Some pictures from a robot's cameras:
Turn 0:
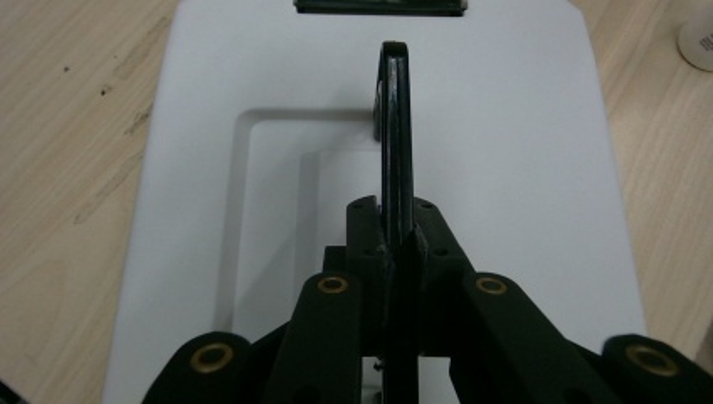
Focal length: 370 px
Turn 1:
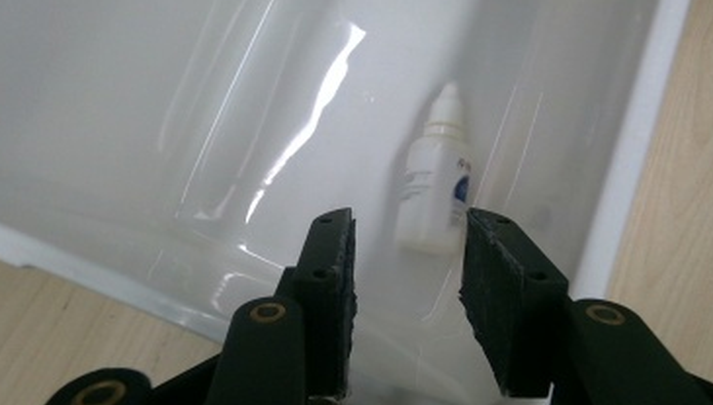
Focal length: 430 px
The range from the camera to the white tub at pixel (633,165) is 4 inches.
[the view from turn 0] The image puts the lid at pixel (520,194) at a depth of 6 inches.
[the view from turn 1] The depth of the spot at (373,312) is 9 inches.
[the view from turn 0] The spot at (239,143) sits 5 inches from the camera.
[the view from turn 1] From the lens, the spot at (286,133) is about 9 inches away.
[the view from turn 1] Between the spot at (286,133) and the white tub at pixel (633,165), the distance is 7 inches.
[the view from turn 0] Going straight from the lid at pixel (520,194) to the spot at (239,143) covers 4 inches.
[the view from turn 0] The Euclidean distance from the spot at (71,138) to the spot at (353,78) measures 5 inches.
